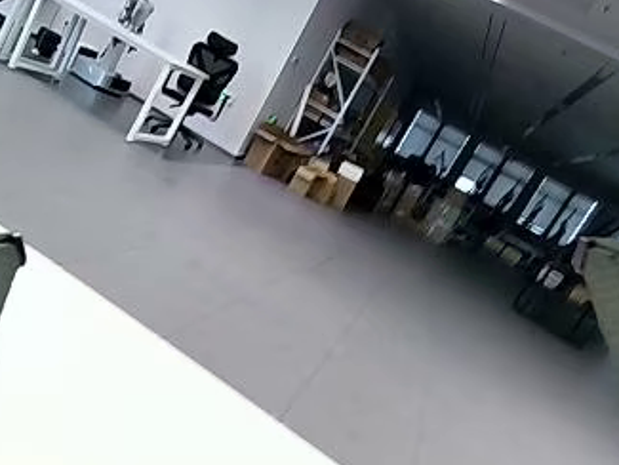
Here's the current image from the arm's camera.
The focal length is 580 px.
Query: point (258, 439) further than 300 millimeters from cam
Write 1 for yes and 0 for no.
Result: 1
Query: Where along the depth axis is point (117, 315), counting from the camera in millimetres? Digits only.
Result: 481
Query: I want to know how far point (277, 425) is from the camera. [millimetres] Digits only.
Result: 457
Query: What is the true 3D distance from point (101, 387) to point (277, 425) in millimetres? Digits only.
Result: 139
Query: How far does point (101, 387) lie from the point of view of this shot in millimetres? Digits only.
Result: 394
